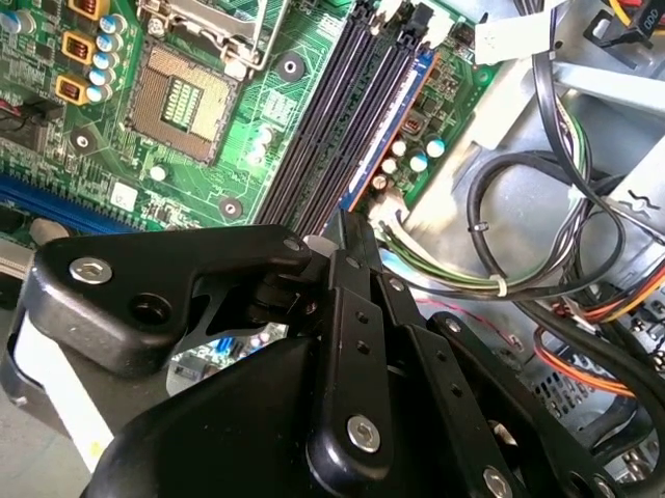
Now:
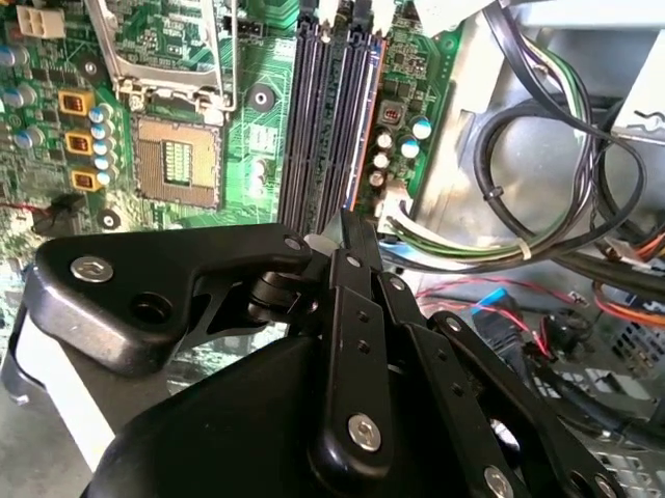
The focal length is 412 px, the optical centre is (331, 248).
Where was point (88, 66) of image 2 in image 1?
out of view
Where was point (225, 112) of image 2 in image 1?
[250, 69]
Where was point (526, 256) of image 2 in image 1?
[501, 293]
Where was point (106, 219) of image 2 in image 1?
[80, 139]
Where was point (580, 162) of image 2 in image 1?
[567, 221]
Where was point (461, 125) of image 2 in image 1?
[467, 155]
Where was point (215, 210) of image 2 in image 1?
[206, 164]
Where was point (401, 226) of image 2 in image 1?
[392, 233]
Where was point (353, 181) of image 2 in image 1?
[362, 177]
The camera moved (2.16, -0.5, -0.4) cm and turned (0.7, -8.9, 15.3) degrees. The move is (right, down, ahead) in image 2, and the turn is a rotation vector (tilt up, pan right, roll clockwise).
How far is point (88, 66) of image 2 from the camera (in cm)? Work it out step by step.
Same point in image 1: out of view, so can't triangulate
Depth by eye ≈ 17.9 cm
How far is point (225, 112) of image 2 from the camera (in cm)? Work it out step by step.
Same point in image 1: (250, 69)
Lens distortion: small
With the camera's turn undone = (250, 69) rotated by (-0.7, 8.9, -15.3) degrees = (272, 98)
Disparity in x = 272 − 225 = 47 px
Pixels from centre = 272 − 331 = -59 px
Depth = (focal length × move right − pixels from centre × move ahead) ÷ disparity = (412 × 2.16 − (-59) × (-0.4)) ÷ 47 = (889.92 − 23.6) ÷ 47 = 866.32 ÷ 47 = 18.4 cm
